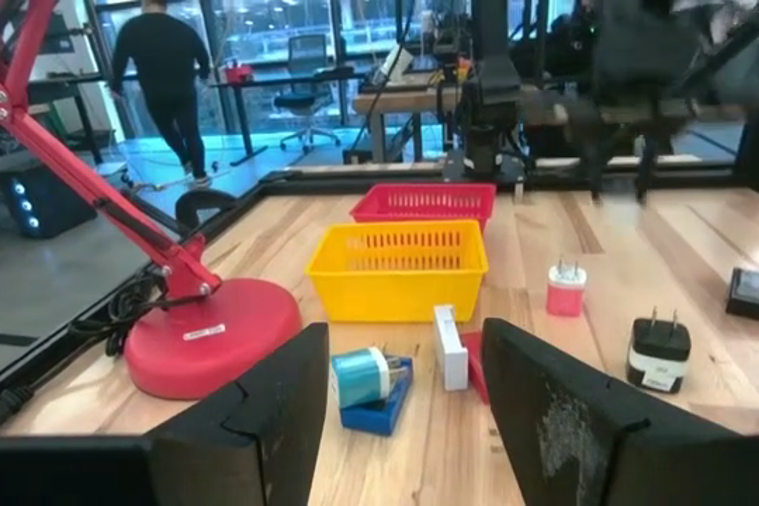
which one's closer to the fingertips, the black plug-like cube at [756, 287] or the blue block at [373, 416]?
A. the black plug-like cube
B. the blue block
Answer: B. the blue block
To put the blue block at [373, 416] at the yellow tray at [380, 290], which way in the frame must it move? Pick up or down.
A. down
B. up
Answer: B. up
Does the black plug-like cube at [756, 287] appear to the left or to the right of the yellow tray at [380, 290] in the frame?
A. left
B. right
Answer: B. right
